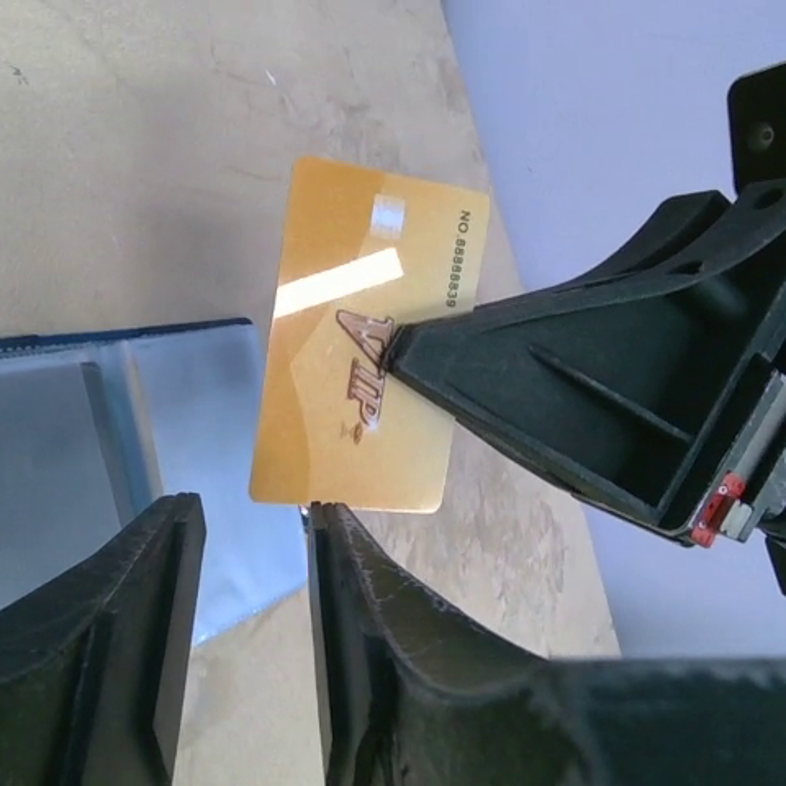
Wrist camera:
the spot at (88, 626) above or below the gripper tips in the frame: below
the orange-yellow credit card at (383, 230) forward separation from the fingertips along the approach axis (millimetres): 64
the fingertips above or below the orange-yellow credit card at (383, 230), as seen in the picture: below
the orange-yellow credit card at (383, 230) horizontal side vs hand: right
